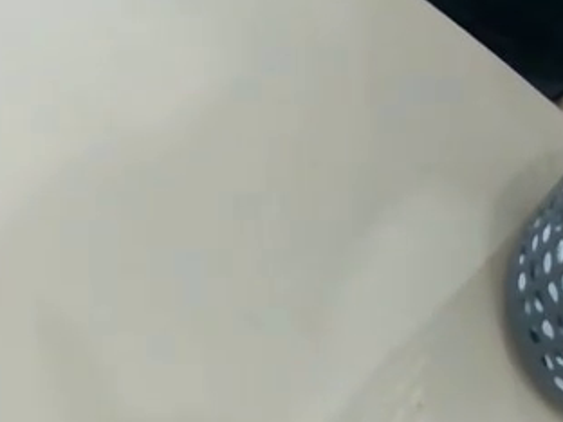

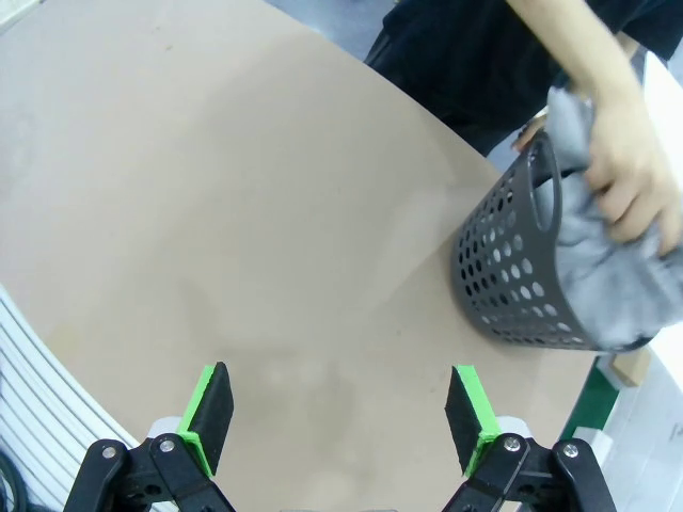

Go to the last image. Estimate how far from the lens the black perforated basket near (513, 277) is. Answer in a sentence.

The depth is 344 mm.

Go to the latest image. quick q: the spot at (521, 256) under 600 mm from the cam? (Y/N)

Y.

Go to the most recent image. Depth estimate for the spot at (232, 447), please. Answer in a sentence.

I'd estimate 382 mm.

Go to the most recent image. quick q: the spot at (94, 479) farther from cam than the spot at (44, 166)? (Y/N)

N.

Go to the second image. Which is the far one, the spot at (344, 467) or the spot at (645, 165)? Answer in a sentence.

That's the spot at (344, 467).

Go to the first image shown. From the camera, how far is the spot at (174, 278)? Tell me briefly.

Around 442 mm.

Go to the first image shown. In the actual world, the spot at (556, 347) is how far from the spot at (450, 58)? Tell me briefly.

Estimated: 273 mm.

